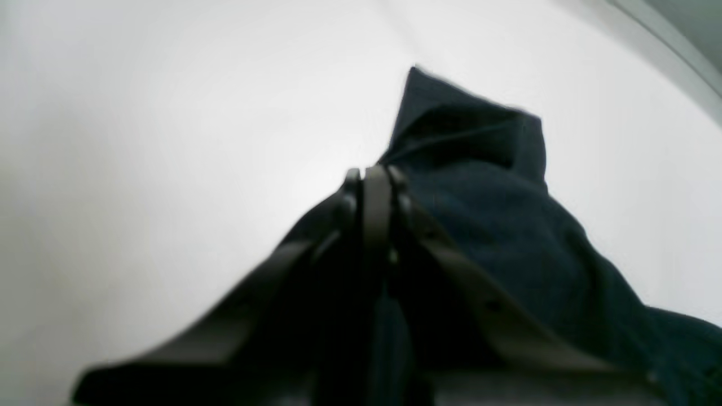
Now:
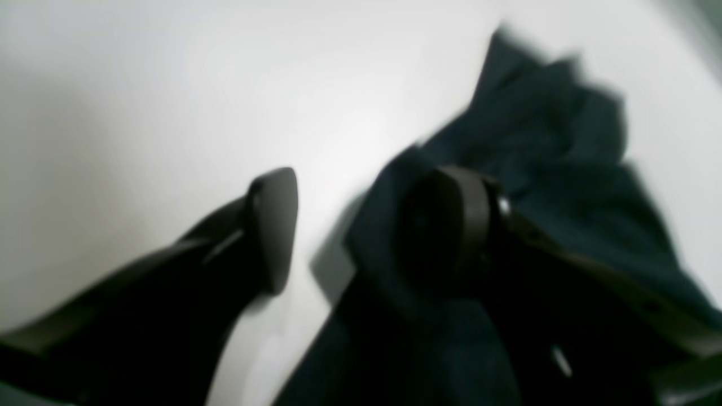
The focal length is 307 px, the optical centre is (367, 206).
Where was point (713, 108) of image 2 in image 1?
[655, 120]
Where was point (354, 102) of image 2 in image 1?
[285, 163]
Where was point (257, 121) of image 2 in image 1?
[190, 192]
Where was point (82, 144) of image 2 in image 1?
[27, 232]
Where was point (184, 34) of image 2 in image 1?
[124, 121]
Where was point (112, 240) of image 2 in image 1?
[50, 319]
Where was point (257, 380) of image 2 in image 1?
out of view
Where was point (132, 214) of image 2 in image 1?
[69, 293]
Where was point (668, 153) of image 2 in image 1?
[609, 170]
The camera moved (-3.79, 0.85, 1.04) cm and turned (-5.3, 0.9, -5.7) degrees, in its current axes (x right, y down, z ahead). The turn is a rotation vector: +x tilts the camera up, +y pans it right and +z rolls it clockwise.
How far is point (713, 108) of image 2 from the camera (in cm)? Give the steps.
Match in image 1: (655, 120)
Lens distortion: too large to triangulate
Depth by eye ≈ 26.7 cm
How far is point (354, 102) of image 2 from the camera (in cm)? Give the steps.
Match in image 1: (285, 163)
Lens distortion: small
Without the rotation = (285, 163) rotated by (5.3, -0.9, 5.7) degrees = (284, 125)
Parallax in x = 284 − 354 = -70 px
Pixels from centre = 284 − 367 = -83 px
Depth = (focal length × move right − pixels from centre × move ahead) / parallax = (307 × (-3.79) − (-83) × 1.04) / (-70) = (-1163.53 − (-86.32)) / (-70) = -1077.21 / (-70) = 15.4 cm
